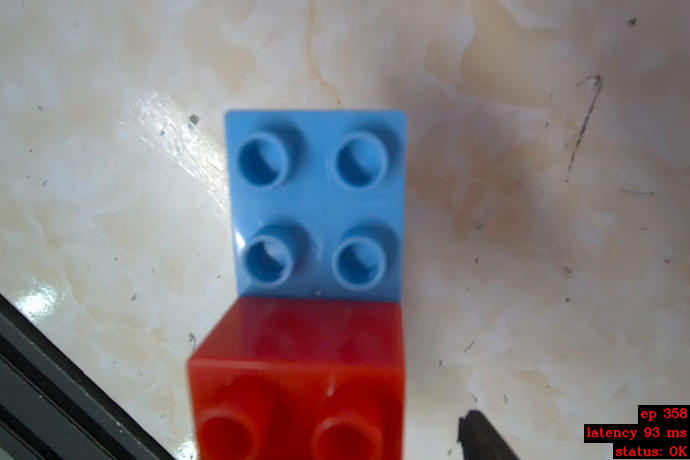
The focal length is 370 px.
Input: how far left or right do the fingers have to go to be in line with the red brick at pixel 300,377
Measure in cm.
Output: left by 1.0 centimeters
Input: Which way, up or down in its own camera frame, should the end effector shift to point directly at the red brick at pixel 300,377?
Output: up
